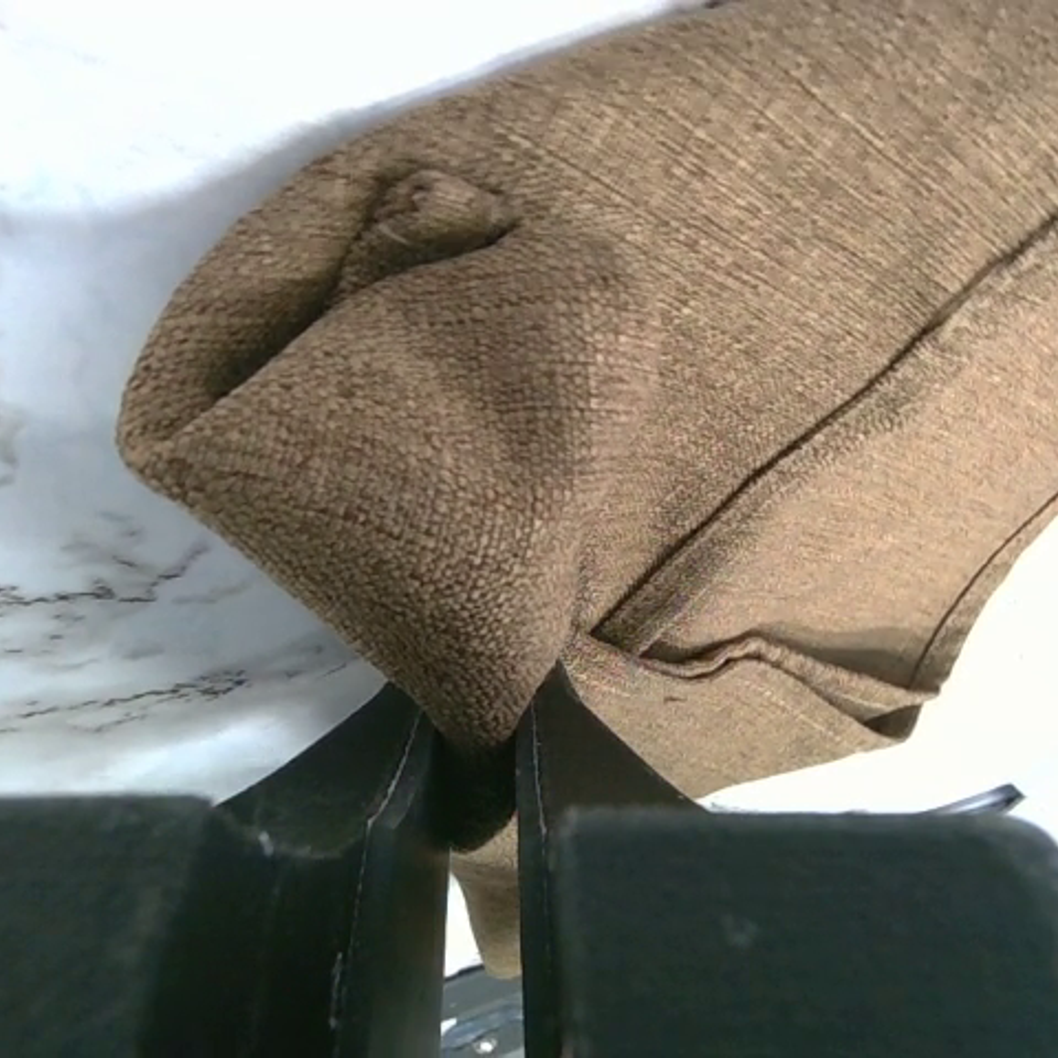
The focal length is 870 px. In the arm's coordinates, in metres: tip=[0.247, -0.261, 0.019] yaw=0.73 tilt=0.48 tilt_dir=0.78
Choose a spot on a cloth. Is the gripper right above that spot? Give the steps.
Cloth: at (679, 362)
Where the gripper would land: (470, 616)
Gap right in the picture ~ 0.036 m
Gap up in the picture ~ 0.044 m
Picture right, in the arm's axes = (cos(yaw), sin(yaw)) = (cos(0.73), sin(0.73)) = (0.745, 0.667)
Picture up, in the arm's axes = (-sin(yaw), cos(yaw)) = (-0.667, 0.745)
Move = gap right * picture right + gap up * picture up = 0.036 * (0.745, 0.667) + 0.044 * (-0.667, 0.745) = (-0.003, 0.057) m
Goal = tip + move = (0.247, -0.261) + (-0.003, 0.057) = (0.244, -0.204) m
Length of the move = sqrt((-0.003)**2 + 0.057**2) = 0.057 m
Lined up (within 0.02 m)? 0.057 >= 0.02, so no
